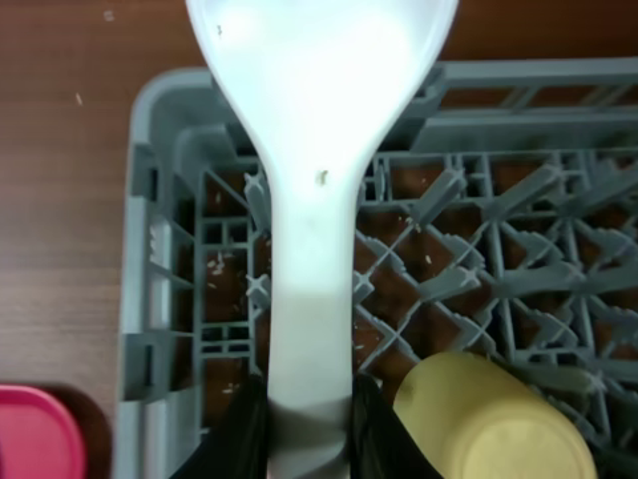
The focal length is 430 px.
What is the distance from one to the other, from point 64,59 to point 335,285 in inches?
14.07

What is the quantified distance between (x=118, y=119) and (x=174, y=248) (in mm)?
143

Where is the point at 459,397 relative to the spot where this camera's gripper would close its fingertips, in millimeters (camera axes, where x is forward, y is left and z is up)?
(84, -60, -30)

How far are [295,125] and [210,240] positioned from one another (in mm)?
219

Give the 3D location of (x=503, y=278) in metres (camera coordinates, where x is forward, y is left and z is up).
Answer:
(0.285, -0.121, -0.026)

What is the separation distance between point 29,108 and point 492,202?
13.85 inches

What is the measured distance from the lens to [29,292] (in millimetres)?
294

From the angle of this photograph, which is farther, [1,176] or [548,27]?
[548,27]

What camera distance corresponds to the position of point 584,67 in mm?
237

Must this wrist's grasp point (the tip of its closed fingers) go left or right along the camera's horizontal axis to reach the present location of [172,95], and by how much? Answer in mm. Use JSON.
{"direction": "left", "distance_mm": 76}

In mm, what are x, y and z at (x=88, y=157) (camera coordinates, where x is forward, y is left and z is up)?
(320, 174, 62)

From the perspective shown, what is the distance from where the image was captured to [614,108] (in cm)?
27.1

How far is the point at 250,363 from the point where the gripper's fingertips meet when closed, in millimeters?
188

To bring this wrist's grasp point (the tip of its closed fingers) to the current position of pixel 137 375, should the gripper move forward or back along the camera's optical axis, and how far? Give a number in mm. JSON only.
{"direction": "forward", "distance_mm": 102}

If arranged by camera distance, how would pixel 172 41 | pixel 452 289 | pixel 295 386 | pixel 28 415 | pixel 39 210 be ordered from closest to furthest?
1. pixel 295 386
2. pixel 452 289
3. pixel 28 415
4. pixel 39 210
5. pixel 172 41

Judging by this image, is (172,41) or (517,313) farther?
(172,41)

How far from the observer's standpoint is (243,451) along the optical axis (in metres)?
0.064

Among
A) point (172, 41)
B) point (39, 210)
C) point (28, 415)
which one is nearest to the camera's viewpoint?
point (28, 415)

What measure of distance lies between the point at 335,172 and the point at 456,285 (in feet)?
0.485

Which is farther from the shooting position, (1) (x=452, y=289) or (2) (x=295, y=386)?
(1) (x=452, y=289)

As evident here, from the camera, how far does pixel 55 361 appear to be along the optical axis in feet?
0.932

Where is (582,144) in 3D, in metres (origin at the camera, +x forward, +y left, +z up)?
(0.306, -0.186, 0.067)

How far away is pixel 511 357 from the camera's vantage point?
276mm

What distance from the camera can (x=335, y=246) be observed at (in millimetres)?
92

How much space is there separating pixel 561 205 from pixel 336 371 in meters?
0.271

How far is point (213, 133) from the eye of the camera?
0.269 metres

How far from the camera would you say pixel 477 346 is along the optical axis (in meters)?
0.274
